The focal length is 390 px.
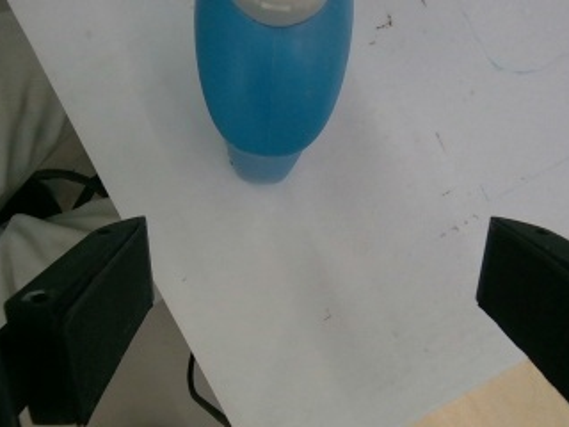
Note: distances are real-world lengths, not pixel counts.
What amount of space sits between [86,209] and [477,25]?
43.0 centimetres

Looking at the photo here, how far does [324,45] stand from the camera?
12.1 cm

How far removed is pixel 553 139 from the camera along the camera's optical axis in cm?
30.1

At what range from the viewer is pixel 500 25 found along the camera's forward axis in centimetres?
29.7

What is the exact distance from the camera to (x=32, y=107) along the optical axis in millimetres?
417

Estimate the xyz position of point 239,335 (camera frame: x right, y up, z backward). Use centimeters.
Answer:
(-3.3, -9.0, -28.4)

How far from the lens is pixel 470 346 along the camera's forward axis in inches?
11.70

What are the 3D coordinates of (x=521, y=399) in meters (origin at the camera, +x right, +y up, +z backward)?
(0.184, -0.144, -0.301)

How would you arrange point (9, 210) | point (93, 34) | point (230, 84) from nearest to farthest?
point (230, 84), point (93, 34), point (9, 210)

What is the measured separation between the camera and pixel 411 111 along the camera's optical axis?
0.960 feet

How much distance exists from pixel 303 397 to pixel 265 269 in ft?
0.33

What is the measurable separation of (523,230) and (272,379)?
24.4cm

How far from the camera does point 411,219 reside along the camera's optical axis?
0.961 feet

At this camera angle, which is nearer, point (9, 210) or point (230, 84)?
point (230, 84)

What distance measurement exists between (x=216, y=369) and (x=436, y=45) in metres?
0.29

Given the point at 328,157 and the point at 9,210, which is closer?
the point at 328,157

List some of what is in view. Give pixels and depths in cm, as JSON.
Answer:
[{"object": "bottle", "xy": [274, 80], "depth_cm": 12.3}]

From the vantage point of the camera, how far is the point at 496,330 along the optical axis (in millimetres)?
298
